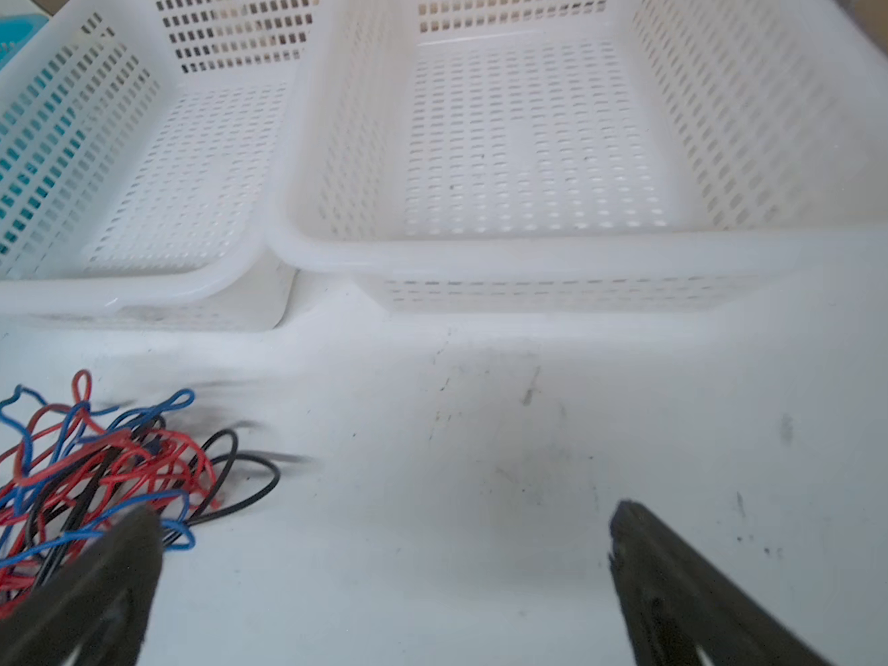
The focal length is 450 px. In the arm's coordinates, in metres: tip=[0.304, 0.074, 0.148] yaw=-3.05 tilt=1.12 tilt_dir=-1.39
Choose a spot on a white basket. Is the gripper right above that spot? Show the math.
White basket: pixel (73, 207)
Where the gripper would land: (438, 587)
Offset right in the picture ≈ -0.277 m
Offset up in the picture ≈ 0.246 m
Picture right, in the arm's axes = (cos(yaw), sin(yaw)) = (cos(-3.05), sin(-3.05)) = (-0.996, -0.091)
Picture up, in the arm's axes = (-sin(yaw), cos(yaw)) = (0.091, -0.996)
Move = offset right * picture right + offset up * picture up = -0.277 * (-0.996, -0.091) + 0.246 * (0.091, -0.996) = (0.298, -0.220) m
Target = tip + move = (0.304, 0.074) + (0.298, -0.220) = (0.602, -0.146) m
Distance to move = sqrt(0.298^2 + (-0.220)^2) = 0.370 m
Lined up (within 0.02 m)? 0.370 >= 0.02, so no
